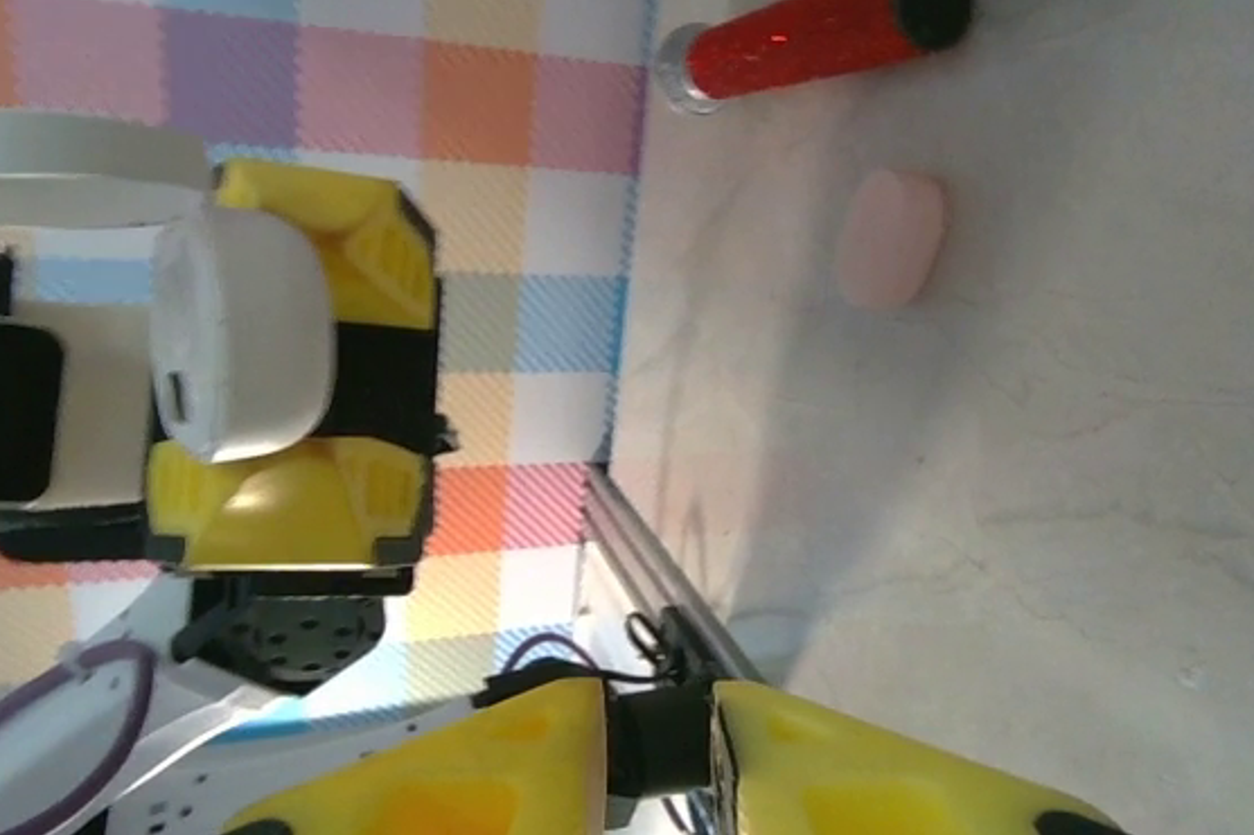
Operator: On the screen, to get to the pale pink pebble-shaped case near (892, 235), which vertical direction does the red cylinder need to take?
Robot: down
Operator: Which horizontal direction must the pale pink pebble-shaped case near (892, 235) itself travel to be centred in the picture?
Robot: left
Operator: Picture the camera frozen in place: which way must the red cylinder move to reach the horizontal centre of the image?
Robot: left
